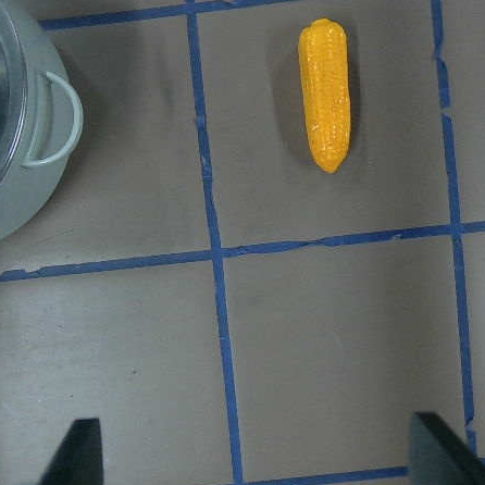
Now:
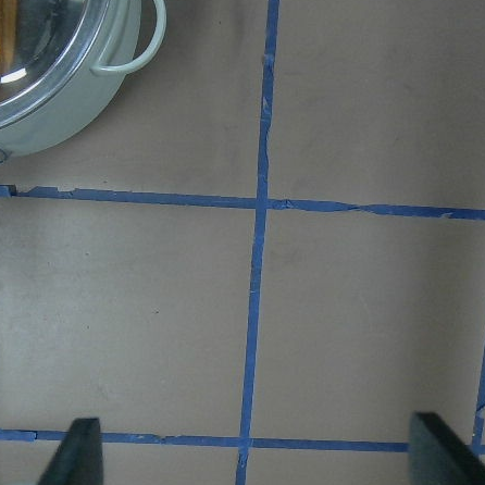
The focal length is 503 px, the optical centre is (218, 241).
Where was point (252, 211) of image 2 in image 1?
[209, 262]
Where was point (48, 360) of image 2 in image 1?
[39, 433]
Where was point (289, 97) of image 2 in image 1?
[226, 151]
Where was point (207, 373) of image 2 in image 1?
[191, 424]
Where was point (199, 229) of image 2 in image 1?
[162, 287]
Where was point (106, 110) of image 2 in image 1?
[58, 191]
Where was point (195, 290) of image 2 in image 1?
[167, 346]
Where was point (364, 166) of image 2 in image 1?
[308, 203]
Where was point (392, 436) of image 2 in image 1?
[385, 462]
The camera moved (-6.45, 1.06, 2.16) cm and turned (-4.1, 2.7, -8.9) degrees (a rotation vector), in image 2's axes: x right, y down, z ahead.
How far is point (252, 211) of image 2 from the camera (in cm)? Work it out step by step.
Match in image 1: (209, 262)
Lens distortion: small
With the camera's turn undone = (209, 262) rotated by (4.1, -2.7, 8.9) degrees = (185, 223)
Shift in x = 185 − 252 = -67 px
Pixels from centre = 185 − 218 = -33 px
Depth = (focal length × move right − pixels from centre × move ahead) / shift = (503 × (-6.45) − (-33) × 2.16) / (-67) = (-3244.35 − (-71.28)) / (-67) = -3173.07 / (-67) = 47.4 cm
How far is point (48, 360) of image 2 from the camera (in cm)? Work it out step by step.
Match in image 1: (39, 433)
Lens distortion: small
With the camera's turn undone = (39, 433) rotated by (4.1, -2.7, 8.9) degrees = (-9, 365)
Shift in x = -9 − 48 = -57 px
Pixels from centre = -9 − 218 = -227 px
Depth = (focal length × move right − pixels from centre × move ahead) / shift = (503 × (-6.45) − (-227) × 2.16) / (-57) = (-3244.35 − (-490.32)) / (-57) = -2754.03 / (-57) = 48.3 cm
